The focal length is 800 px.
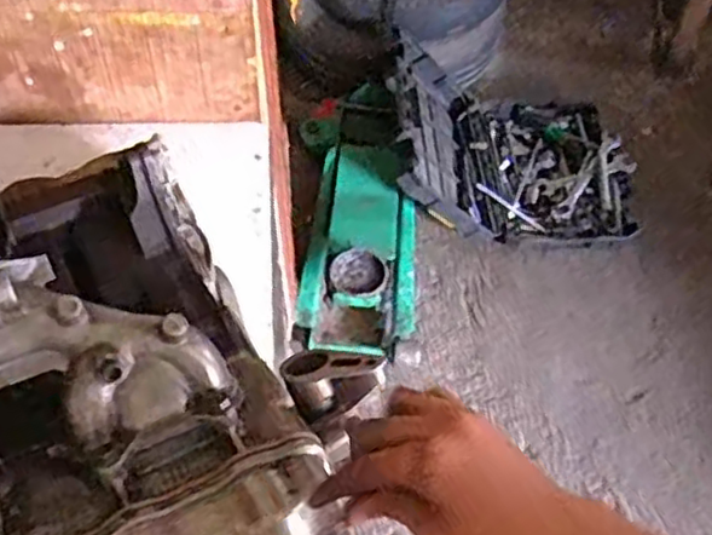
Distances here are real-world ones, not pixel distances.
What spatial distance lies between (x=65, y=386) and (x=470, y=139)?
1.447 m

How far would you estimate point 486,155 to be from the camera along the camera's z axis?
5.934ft

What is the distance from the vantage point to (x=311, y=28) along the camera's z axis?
5.953 feet

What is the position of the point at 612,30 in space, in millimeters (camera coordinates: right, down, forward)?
(692, -638, 2110)

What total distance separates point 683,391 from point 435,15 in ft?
3.117

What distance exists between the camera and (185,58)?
93.5 cm

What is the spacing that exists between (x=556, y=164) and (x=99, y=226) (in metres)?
1.356

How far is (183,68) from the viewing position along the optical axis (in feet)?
3.106

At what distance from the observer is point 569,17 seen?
2.155m

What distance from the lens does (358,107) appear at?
1.800 metres

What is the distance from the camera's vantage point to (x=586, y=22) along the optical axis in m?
2.136

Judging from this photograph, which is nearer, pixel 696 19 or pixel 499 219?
pixel 499 219

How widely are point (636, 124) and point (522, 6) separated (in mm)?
460

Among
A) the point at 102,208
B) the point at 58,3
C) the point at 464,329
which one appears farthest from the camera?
the point at 464,329

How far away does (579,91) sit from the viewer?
221.6 centimetres

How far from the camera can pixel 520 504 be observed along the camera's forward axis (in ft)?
1.321

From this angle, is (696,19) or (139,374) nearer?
(139,374)

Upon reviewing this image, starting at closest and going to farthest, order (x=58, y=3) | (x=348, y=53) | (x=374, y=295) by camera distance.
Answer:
(x=58, y=3), (x=374, y=295), (x=348, y=53)

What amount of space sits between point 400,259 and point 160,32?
2.589 feet

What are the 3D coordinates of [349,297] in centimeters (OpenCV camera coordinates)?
(-1.0, 5.3, 145.2)

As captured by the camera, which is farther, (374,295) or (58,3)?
(374,295)

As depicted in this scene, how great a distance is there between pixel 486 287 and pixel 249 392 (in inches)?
46.21

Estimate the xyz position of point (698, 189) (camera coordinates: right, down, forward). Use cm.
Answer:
(92.7, -21.1, 212.2)
